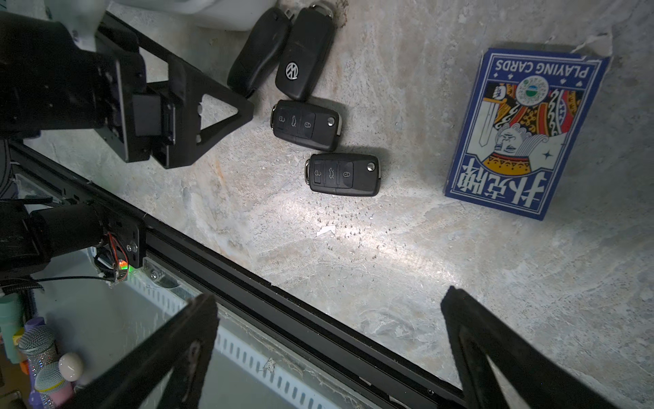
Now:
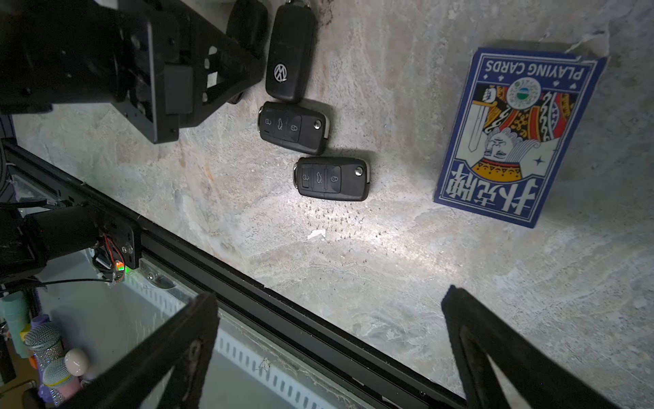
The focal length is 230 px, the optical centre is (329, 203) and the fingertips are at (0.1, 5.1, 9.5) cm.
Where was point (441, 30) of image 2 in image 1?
[451, 33]
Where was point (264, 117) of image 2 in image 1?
[278, 115]
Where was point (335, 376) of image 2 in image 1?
[341, 375]
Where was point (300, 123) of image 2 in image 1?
[313, 120]
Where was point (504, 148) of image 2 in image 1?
[514, 143]
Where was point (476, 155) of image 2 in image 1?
[487, 149]
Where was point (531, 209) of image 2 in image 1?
[541, 201]
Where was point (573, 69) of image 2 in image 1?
[578, 67]
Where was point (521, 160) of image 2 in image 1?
[530, 154]
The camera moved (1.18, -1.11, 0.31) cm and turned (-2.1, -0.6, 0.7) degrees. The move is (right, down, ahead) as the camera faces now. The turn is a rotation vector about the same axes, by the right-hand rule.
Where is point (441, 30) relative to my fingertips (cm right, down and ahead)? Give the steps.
Match in image 1: (451, 33)
Lens distortion: small
Corrected for the turn = (451, 33) rotated by (2.1, 0.6, -0.7) degrees = (455, 17)
Parallax in x = 455 - 441 = 14 px
Pixels from centre = 455 - 329 = 126 px
Depth = (focal length * move right - pixels from centre * move ahead) / parallax = (230 * 1.18 - 126 * 0.31) / 14 = (271.4 - 39.06) / 14 = 232.34 / 14 = 16.6 cm
Right of the camera ~ 8.1 cm
Down from the camera ~ -11.6 cm
From the fingertips = (right, down, depth) - fingertips = (8.1, -11.6, 16.6) - (0.1, 5.1, 9.5) = (8.0, -16.7, 7.1) cm
Would closing now pinch that exact spot? no
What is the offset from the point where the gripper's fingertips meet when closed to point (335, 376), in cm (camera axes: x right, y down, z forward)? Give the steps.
Match in image 1: (341, 375)
Lens distortion: small, but non-square pixels can throw off triangulation
Depth by eye ~ 24.3 cm
Right of the camera ~ 0.6 cm
Down from the camera ~ 17.0 cm
From the fingertips = (right, down, depth) - fingertips = (0.6, 17.0, 24.3) - (0.1, 5.1, 9.5) = (0.5, 11.9, 14.8) cm
Would closing now pinch that exact spot? no
